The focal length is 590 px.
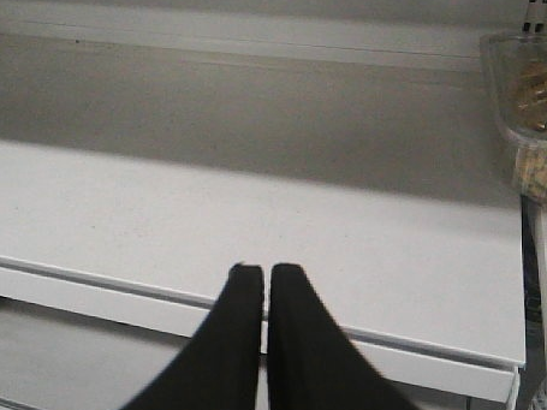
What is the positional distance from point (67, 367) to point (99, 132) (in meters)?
0.335

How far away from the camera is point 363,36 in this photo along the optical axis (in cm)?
64.0

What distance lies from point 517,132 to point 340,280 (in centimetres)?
16.9

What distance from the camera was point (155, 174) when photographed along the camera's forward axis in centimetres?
57.0

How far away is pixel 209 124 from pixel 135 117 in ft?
0.297

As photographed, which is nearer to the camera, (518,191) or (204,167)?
(518,191)

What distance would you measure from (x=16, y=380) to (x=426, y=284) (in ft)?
1.906

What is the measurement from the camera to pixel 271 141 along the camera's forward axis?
0.587 m

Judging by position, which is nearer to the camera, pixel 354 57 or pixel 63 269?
pixel 63 269

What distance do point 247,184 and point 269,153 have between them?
0.152ft

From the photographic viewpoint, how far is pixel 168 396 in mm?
74

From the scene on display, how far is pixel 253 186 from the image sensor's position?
543mm

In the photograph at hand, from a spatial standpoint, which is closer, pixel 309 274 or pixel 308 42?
pixel 309 274

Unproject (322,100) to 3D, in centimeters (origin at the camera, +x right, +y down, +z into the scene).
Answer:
(5.2, -11.1, 62.6)

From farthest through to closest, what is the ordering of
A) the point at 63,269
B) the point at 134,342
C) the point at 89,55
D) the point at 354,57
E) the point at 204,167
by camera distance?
1. the point at 134,342
2. the point at 89,55
3. the point at 354,57
4. the point at 204,167
5. the point at 63,269

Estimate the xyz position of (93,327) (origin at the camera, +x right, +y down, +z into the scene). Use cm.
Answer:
(-24.5, 16.6, 82.9)

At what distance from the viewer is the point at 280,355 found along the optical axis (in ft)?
0.312

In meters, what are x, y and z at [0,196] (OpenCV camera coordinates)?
(-0.267, -0.009, 0.587)

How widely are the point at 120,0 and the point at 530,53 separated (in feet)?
1.541

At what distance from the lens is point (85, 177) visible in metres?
0.590

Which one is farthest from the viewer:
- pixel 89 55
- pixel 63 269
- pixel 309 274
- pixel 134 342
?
pixel 134 342

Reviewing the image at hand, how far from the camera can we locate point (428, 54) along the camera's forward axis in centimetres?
63.1

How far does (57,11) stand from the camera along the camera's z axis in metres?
0.753
